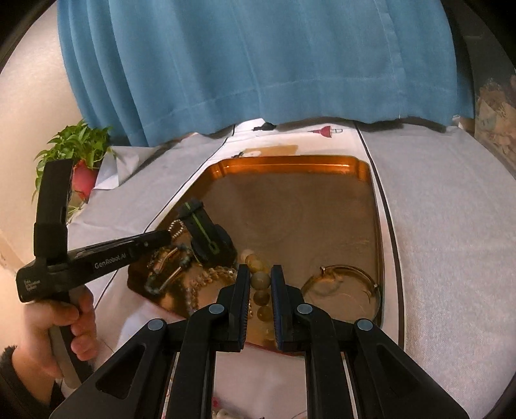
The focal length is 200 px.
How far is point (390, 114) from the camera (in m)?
0.29
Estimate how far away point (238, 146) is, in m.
0.43
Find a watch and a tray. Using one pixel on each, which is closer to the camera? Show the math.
Watch: pixel (206, 235), depth ≈ 15.9 cm
Tray: pixel (322, 206), depth ≈ 21.5 cm
Comparison: 15.9 < 21.5
Closer to the camera: watch
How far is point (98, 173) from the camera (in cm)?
50.8
